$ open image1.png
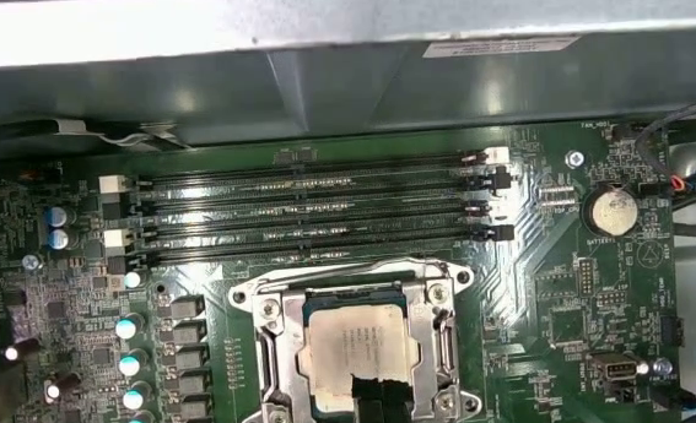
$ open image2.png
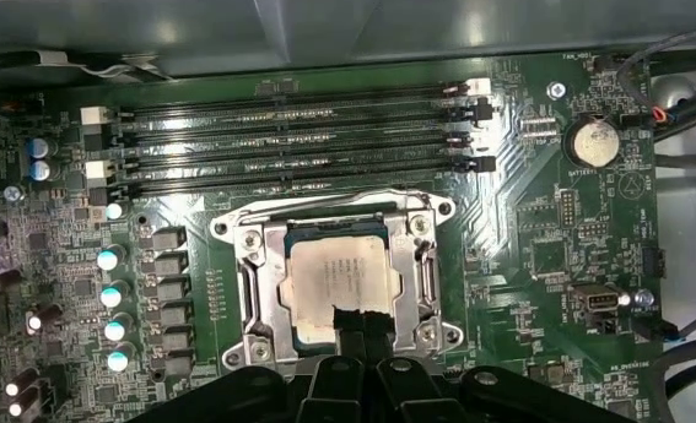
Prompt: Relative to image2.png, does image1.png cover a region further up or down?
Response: Up

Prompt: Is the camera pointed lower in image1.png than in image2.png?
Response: No

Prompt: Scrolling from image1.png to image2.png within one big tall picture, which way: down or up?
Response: Down

